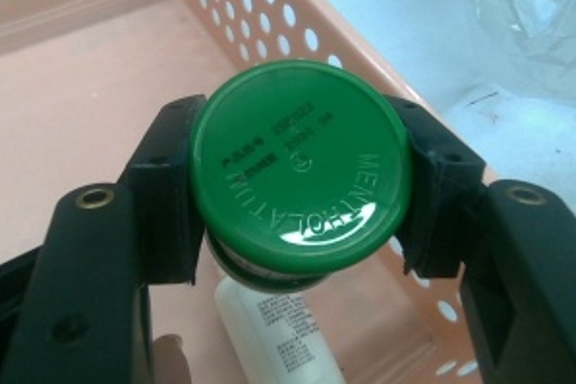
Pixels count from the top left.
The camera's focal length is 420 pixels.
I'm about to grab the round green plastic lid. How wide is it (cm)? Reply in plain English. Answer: From the image, the width of the round green plastic lid is estimated at 3.6cm.
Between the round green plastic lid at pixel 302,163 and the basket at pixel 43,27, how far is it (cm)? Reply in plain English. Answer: The distance separating the basket at pixel 43,27 and the round green plastic lid at pixel 302,163 is roughly 23.2cm.
